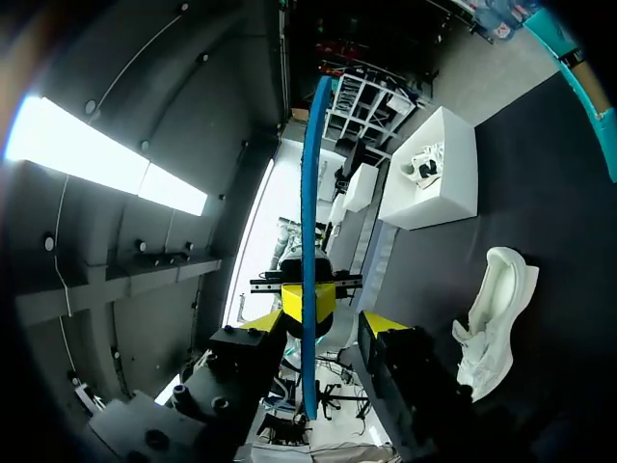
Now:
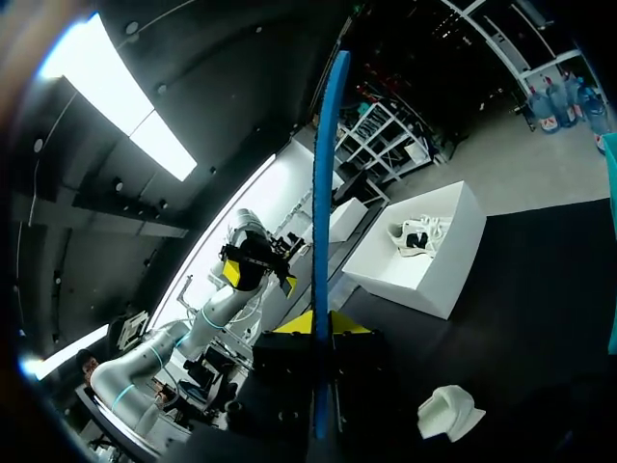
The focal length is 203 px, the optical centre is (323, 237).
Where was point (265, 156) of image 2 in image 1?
[264, 164]
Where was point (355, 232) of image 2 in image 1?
[376, 192]
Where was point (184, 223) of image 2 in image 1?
[215, 255]
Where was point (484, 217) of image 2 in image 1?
[472, 129]
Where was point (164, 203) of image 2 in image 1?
[189, 244]
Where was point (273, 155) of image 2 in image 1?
[271, 160]
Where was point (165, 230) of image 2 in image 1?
[200, 267]
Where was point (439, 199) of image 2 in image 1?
[430, 129]
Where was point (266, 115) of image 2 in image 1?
[248, 127]
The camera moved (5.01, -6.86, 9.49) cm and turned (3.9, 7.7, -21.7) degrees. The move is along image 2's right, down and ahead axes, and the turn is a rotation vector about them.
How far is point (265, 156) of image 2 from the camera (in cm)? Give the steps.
Same point in image 1: (264, 164)
Lens distortion: too large to triangulate
Depth: about 448.7 cm
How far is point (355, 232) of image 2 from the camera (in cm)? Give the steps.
Same point in image 1: (376, 192)
Lens distortion: small
Corrected for the turn = (376, 192) rotated by (-3.9, -7.7, 21.7) degrees = (358, 224)
Disparity in y = 224 - 232 = -8 px, too small to triangulate
Depth: about 138.1 cm
